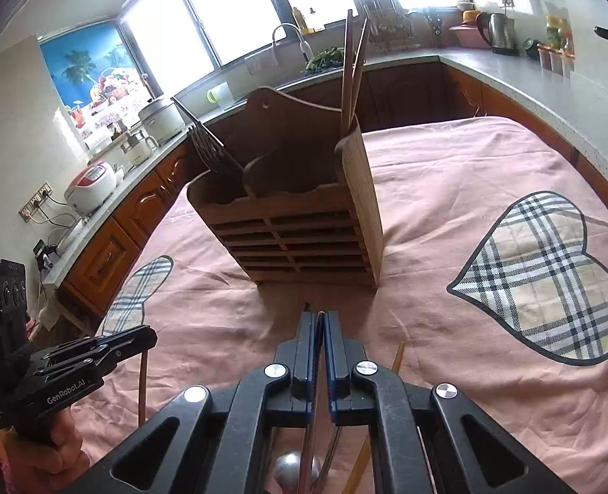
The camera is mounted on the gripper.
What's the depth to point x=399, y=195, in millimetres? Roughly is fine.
310 mm
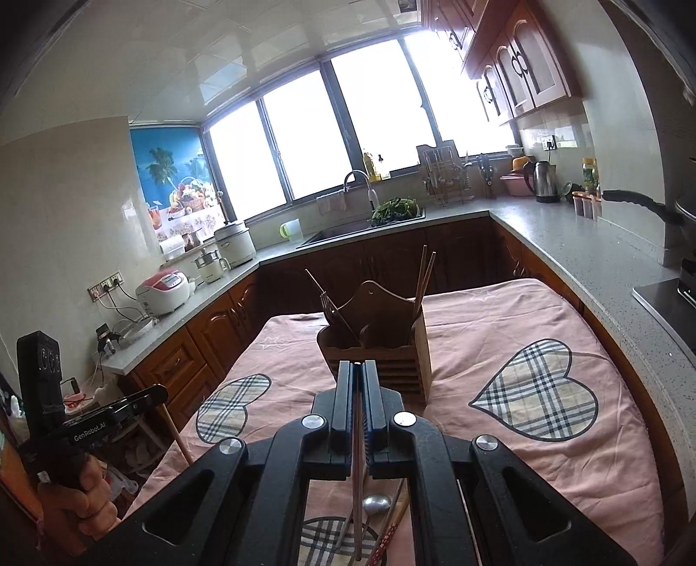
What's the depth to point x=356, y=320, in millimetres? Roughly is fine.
417 mm
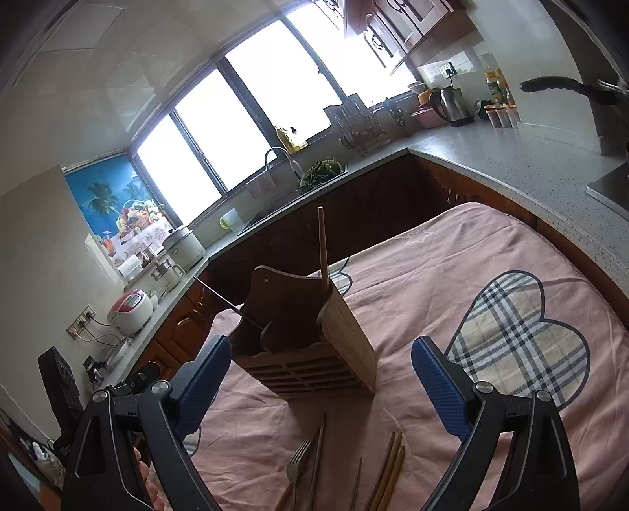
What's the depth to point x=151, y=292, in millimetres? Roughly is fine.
1386 mm
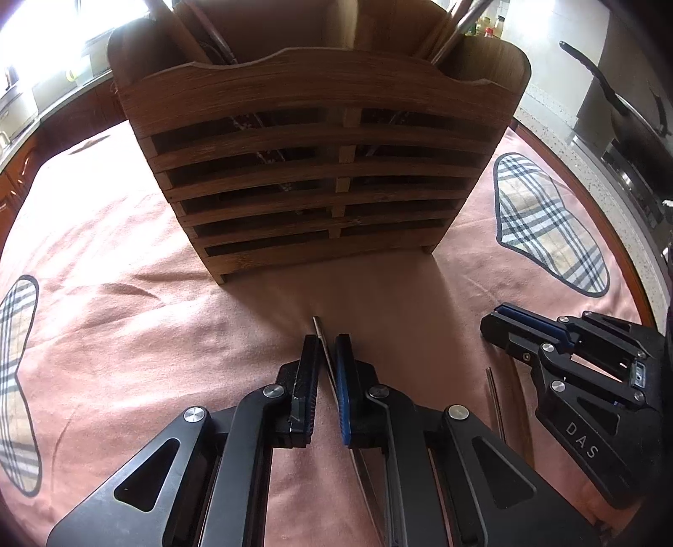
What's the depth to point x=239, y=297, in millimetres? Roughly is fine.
136 mm
